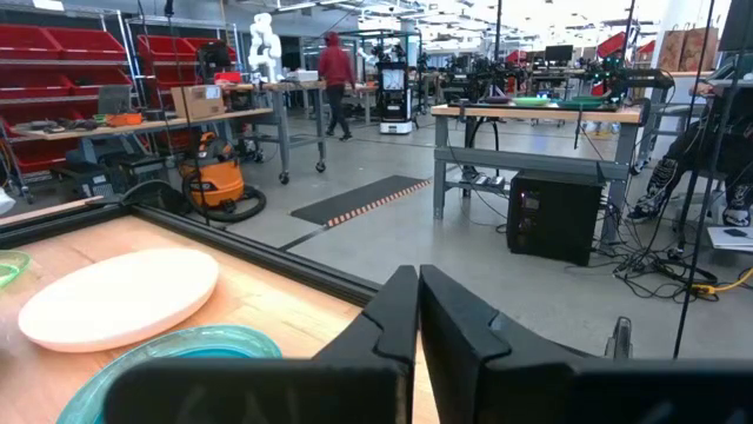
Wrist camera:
Question: Say whether the green translucent dish seen at (x=213, y=340) is left of the gripper. True or false?
Answer: True

Question: Give the up/down error between the gripper's forward axis and the green translucent dish seen at (x=213, y=340), measured in the wrist camera view.
Answer: Down by 17.6 cm

